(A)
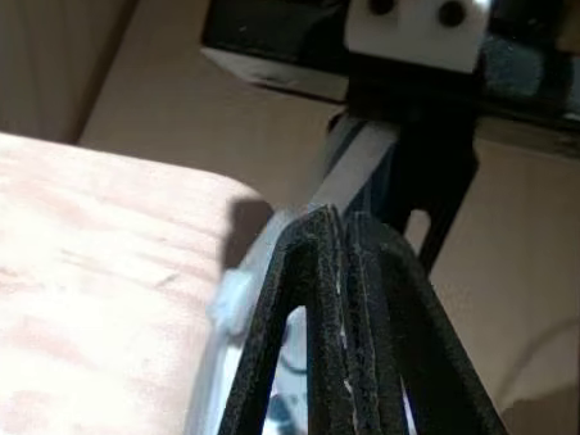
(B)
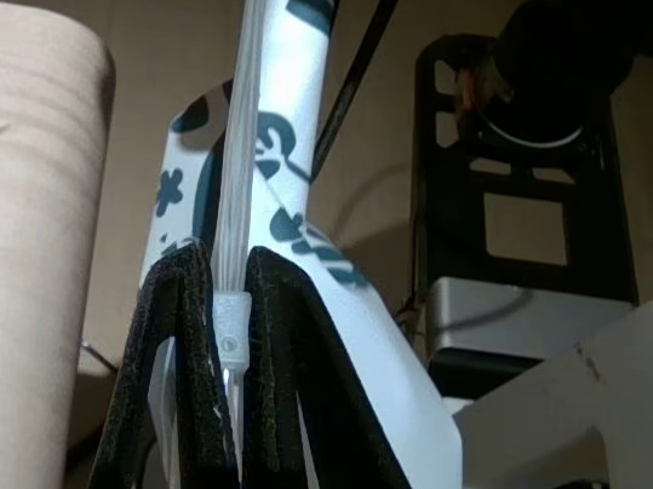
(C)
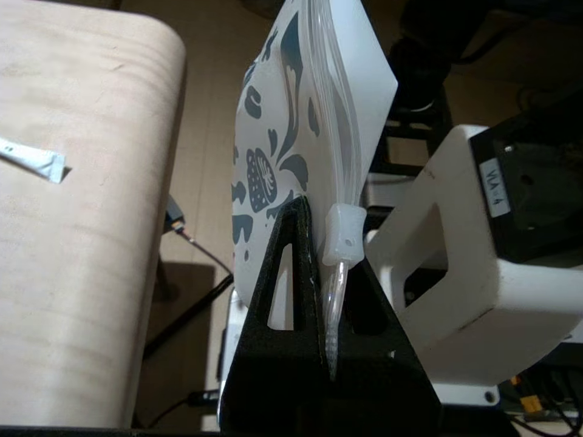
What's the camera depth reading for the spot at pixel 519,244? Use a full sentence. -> The spot at pixel 519,244 sits 0.227 meters from the camera.
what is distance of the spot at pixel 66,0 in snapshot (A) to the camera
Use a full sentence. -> Along the camera's viewing axis, the spot at pixel 66,0 in snapshot (A) is 1.199 meters out.
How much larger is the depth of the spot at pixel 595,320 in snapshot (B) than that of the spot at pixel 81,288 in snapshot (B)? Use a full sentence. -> Along the optical axis, the spot at pixel 595,320 in snapshot (B) is offset behind the spot at pixel 81,288 in snapshot (B) by 0.267 meters.
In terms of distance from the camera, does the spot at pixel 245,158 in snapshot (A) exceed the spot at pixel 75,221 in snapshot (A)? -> Yes.
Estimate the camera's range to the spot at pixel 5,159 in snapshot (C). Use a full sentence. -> From the lens, the spot at pixel 5,159 in snapshot (C) is about 0.255 meters away.
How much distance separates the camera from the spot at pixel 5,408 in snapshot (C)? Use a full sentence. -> By my estimate, the spot at pixel 5,408 in snapshot (C) is 0.189 meters from the camera.
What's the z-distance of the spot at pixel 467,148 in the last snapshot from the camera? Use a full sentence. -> The camera's distance to the spot at pixel 467,148 in the last snapshot comes out to 0.276 meters.
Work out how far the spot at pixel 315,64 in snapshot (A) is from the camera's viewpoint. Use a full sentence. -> The spot at pixel 315,64 in snapshot (A) is at a depth of 0.205 meters.
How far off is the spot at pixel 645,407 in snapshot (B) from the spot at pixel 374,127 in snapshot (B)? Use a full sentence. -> The distance from the spot at pixel 374,127 in snapshot (B) to the spot at pixel 645,407 in snapshot (B) is 1.047 meters.
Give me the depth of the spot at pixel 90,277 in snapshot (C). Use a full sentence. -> The estimated depth of the spot at pixel 90,277 in snapshot (C) from the camera is 0.231 meters.
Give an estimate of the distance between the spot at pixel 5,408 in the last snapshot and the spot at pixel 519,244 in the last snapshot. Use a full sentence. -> The spot at pixel 519,244 in the last snapshot lies at a distance from the spot at pixel 5,408 in the last snapshot of about 0.283 meters.
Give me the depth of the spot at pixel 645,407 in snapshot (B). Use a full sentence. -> The spot at pixel 645,407 in snapshot (B) has a depth from the camera of 0.320 meters.
